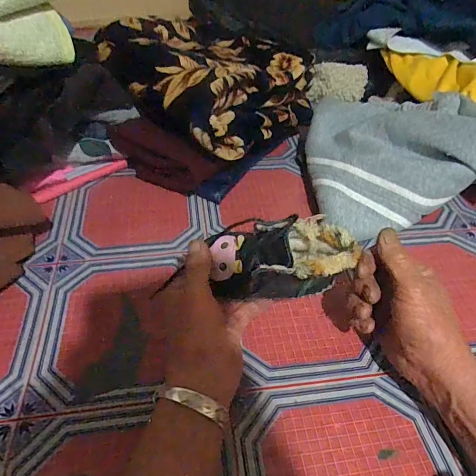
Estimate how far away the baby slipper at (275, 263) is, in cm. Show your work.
Edges: (212, 265), (361, 249)
Actual size across the line of sight ~ 12.2 cm
Apparent size = sqrt((361 - 212)**2 + (265 - 249)**2) = 150 px
Focal length ~ 390 px
Distance = focal length * actual size / apparent size = 390 * 12.2 / 150 = 31.7 cm
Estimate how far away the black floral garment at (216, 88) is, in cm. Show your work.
Edges: (97, 50), (312, 113)
Actual size across the line of sight ~ 30.4 cm
Apparent size = sqrt((312 - 97)**2 + (113 - 50)**2) = 224 px
Distance = focal length * actual size / apparent size = 390 * 30.4 / 224 = 52.9 cm
